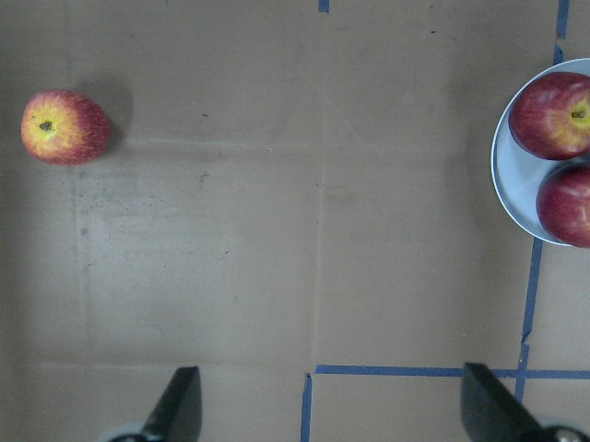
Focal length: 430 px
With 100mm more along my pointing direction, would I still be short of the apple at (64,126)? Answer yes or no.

yes

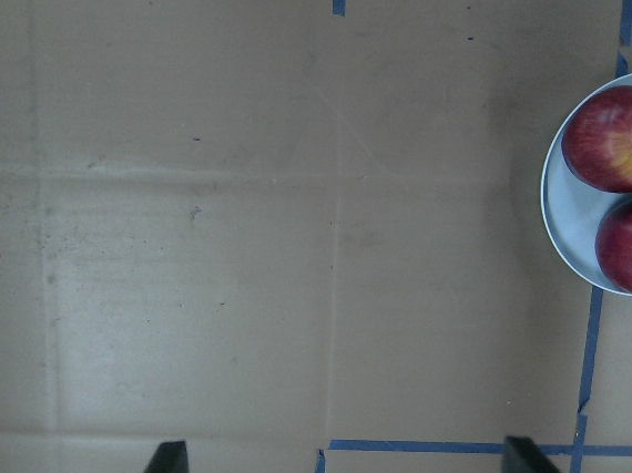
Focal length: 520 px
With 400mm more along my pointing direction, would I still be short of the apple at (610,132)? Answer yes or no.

no

